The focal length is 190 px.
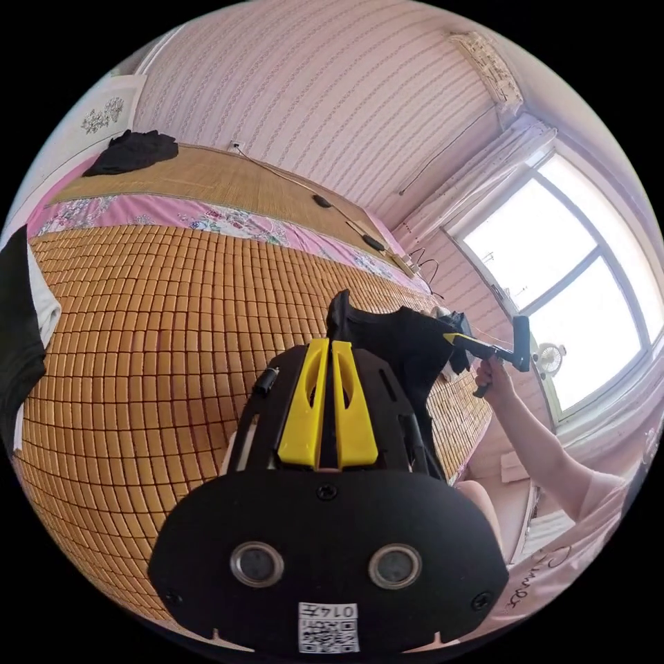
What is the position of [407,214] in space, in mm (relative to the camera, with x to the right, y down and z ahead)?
(731, -1243, 1621)

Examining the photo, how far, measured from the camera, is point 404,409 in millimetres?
77

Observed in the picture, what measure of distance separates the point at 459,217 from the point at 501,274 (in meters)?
0.636

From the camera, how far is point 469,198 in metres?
1.169

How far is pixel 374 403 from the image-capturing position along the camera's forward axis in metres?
0.079

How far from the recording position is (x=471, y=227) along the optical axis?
139.1 cm

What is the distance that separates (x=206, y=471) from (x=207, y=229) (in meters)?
0.524

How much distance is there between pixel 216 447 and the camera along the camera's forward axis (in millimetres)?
215

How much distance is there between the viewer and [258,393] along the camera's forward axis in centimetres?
8.1

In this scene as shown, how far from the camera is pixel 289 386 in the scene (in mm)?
86

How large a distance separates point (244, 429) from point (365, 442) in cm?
4.7

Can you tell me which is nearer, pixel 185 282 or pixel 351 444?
pixel 351 444

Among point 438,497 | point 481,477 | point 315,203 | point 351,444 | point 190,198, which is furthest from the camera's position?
point 481,477

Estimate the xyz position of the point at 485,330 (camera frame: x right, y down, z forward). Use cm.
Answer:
(121.4, -7.3, 127.9)

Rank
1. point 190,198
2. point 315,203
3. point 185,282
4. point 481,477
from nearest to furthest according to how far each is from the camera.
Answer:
1. point 185,282
2. point 190,198
3. point 315,203
4. point 481,477

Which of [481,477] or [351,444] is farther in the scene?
[481,477]

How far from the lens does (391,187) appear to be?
133.5 centimetres

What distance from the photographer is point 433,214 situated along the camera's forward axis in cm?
138.6

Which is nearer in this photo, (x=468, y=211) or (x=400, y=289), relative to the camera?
(x=400, y=289)

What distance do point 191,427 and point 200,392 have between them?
54 mm

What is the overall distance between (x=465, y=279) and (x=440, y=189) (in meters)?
0.866

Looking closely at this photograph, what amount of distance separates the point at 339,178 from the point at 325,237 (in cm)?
95.5

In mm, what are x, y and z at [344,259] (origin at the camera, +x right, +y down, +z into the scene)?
(38, -302, 697)
